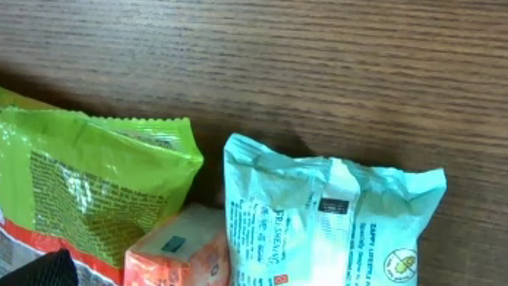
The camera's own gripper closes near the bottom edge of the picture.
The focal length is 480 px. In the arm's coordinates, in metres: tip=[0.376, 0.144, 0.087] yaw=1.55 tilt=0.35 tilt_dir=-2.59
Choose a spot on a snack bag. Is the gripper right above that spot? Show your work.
Snack bag: at (328, 216)
Spot straight below the gripper: (344, 174)
Offset right in the image ≈ -0.004 m
Offset up in the image ≈ -0.012 m
Image right, in the arm's axes = (cos(yaw), sin(yaw)) = (cos(1.55), sin(1.55)) = (0.021, 1.000)
Image up, in the arm's axes = (-sin(yaw), cos(yaw)) = (-1.000, 0.021)
Move = offset right · image right + offset up · image up = -0.004 · (0.021, 1.000) + (-0.012) · (-1.000, 0.021) = (0.012, -0.004) m
New position = tip + move = (0.376, 0.144) + (0.012, -0.004) = (0.388, 0.140) m
Distance to move = √(0.012² + (-0.004)²) = 0.013 m
Lined up (within 0.02 m)? 0.013 < 0.02, so yes
